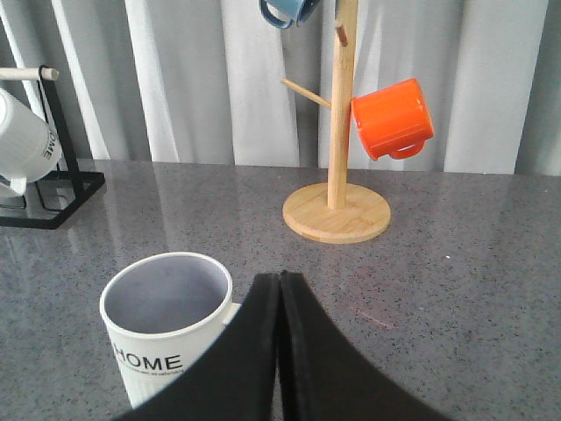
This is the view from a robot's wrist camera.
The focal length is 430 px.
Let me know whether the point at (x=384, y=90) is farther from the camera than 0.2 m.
yep

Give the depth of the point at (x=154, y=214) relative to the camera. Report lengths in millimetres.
549 mm

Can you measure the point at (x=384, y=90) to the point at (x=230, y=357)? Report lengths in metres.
0.422 m

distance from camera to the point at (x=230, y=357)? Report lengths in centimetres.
7.3 cm

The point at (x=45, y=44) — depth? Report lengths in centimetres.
65.1 cm

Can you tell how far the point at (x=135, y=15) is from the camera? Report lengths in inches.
22.9 in

